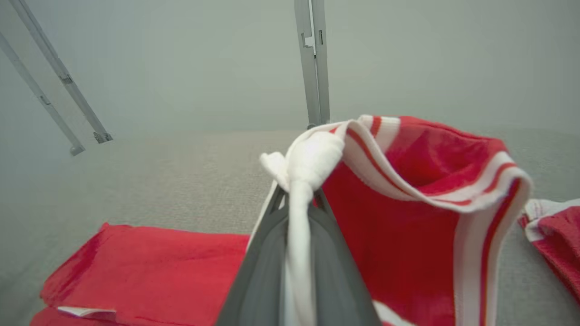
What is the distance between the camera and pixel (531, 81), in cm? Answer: roughly 51.5 cm
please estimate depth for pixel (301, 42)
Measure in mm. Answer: roughly 608 mm
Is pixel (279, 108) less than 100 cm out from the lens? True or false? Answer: true
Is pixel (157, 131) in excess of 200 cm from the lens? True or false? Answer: false
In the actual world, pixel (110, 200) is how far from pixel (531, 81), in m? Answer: roughly 0.921 m
